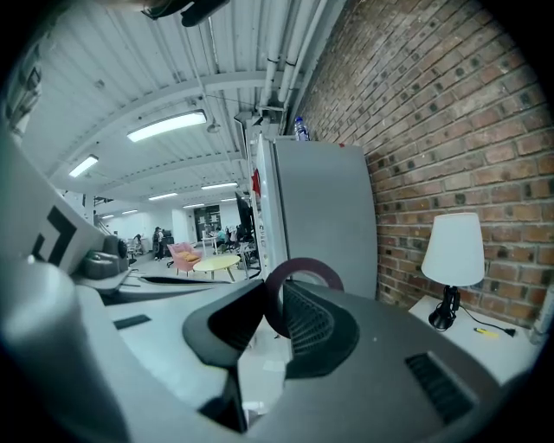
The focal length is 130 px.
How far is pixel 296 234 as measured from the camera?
50.9cm

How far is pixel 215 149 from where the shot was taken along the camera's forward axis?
262.5 cm

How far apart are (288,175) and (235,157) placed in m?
2.859

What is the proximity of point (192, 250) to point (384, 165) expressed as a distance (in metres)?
3.779

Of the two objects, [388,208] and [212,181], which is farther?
[212,181]

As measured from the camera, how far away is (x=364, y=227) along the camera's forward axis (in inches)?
22.31

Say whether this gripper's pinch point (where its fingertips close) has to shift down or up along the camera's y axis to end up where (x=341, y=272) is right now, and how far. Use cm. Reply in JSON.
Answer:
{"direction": "down", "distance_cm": 20.9}

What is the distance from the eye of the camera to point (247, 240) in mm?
3940

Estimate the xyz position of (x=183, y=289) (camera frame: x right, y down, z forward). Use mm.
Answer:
(-71, 57, 82)

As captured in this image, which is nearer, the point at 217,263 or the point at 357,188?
the point at 357,188

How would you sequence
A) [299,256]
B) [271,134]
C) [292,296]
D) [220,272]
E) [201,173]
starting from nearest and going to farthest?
[292,296], [299,256], [271,134], [220,272], [201,173]

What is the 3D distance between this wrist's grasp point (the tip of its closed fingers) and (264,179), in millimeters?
475

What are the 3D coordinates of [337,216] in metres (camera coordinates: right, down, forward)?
(0.270, 0.002, 0.541)

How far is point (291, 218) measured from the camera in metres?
0.508

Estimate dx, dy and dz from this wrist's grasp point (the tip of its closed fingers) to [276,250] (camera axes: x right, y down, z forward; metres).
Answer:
(0.011, 0.077, 0.380)

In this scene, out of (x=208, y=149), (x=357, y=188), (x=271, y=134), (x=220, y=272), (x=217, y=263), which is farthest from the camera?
(x=220, y=272)

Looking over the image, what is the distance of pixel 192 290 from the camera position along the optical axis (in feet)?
0.277

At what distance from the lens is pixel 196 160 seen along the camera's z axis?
273.9 centimetres

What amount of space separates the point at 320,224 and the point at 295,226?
111mm

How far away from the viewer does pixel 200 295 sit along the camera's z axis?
63 millimetres

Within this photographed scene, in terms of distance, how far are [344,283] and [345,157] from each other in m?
0.606

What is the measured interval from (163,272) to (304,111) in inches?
184.91

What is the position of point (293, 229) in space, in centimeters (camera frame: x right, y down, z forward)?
(6.9, 5.3, 50.7)

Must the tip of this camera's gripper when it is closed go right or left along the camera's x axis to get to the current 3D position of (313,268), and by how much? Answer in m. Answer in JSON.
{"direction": "right", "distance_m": 0.040}

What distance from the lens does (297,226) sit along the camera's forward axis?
51.0 cm

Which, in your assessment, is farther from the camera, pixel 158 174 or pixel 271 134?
pixel 158 174

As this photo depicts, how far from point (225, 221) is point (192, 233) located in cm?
124.5
